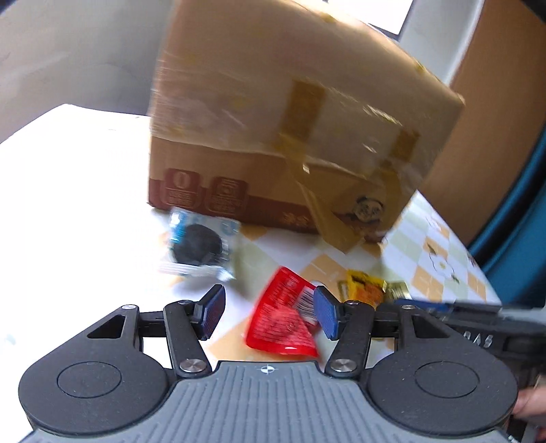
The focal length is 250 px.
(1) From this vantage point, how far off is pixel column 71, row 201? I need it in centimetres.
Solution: Pixel column 71, row 201 sits about 19.8 cm away.
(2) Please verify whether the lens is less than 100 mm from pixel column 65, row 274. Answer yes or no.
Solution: No.
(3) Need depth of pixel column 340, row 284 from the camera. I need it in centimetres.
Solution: 23.9 cm.
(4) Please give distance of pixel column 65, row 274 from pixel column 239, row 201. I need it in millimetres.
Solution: Estimated: 166 mm.
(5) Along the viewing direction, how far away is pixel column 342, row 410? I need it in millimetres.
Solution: It's 44 mm away.
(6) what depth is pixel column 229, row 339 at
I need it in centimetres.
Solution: Around 16.6 cm.
